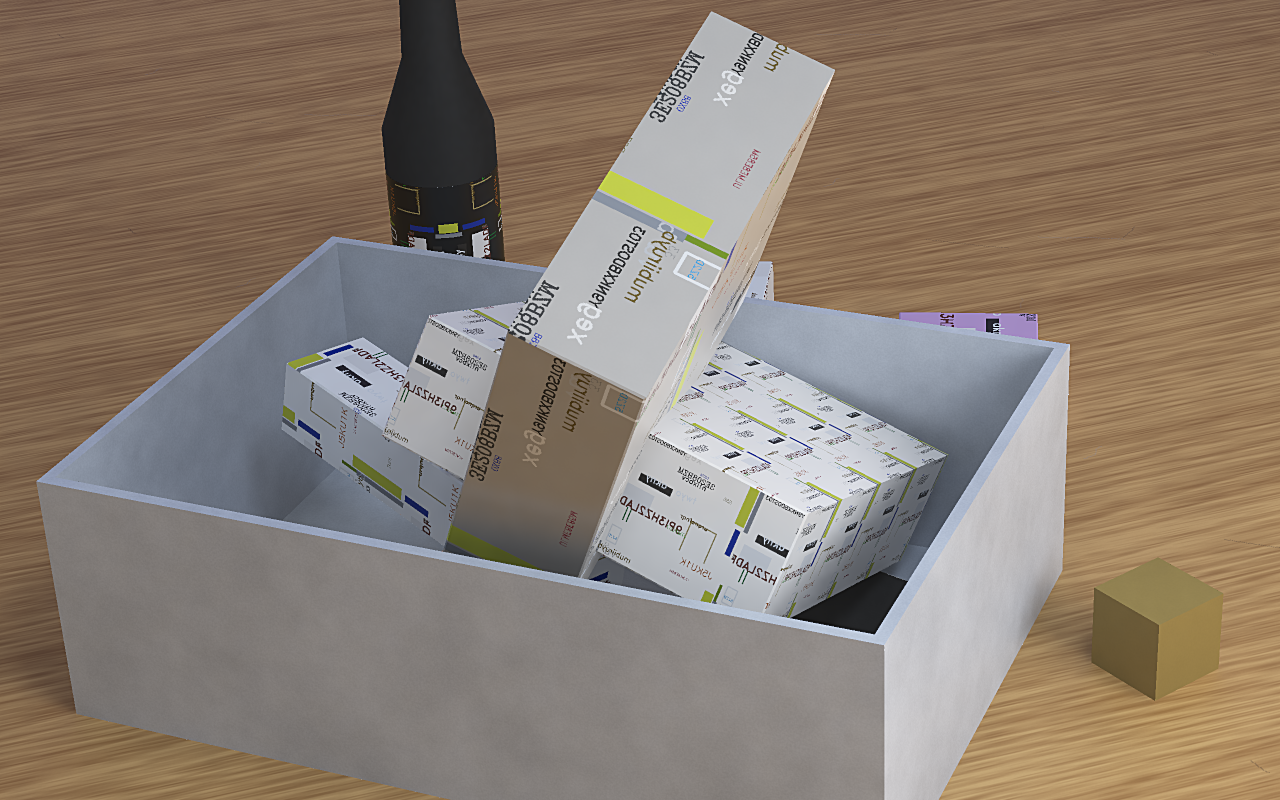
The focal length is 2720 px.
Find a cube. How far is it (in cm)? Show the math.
Pixel: (1156, 628)
Opposite edges: (1153, 699), (1160, 559)
Apparent size = √((1160 − 1153)² + (699 − 559)²) = 140 px
Actual size ≈ 6.4 cm
Distance from the camera = focal length × actual size / apparent size = 2720 × 6.4 / 140 = 124.3 cm
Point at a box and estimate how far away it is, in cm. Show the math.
Pixel: (635, 300)
Opposite edges: (488, 559), (778, 43)
Apparent size = √((778 − 488)² + (559 − 43)²) = 592 px
Actual size ≈ 24.5 cm
Distance from the camera = focal length × actual size / apparent size = 2720 × 24.5 / 592 = 112.6 cm
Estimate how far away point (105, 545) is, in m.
1.158
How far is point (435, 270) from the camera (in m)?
1.342
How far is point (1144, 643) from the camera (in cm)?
117.9
